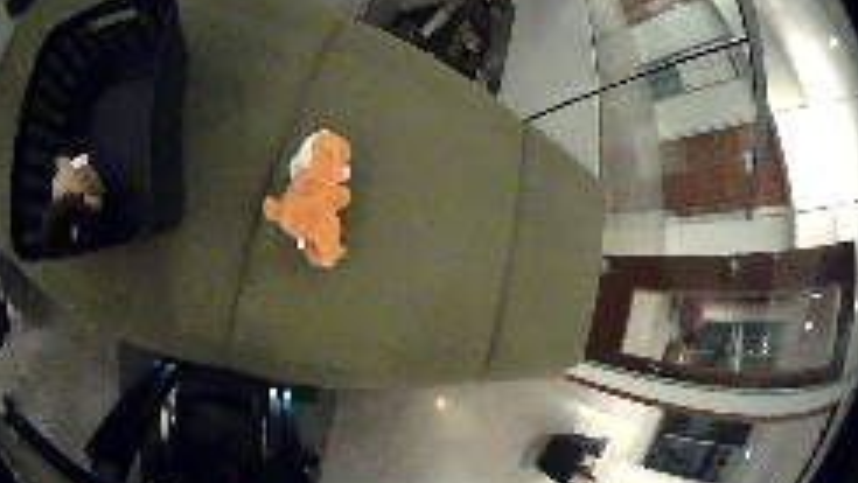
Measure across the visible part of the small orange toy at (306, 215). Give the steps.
Real span ≈ 17.9 cm
Endpoints: (306, 141), (306, 257)
Span in the image = 257 - 141 = 116 px
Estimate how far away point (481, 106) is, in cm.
64.2
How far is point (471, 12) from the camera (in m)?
4.650
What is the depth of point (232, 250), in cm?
36.8
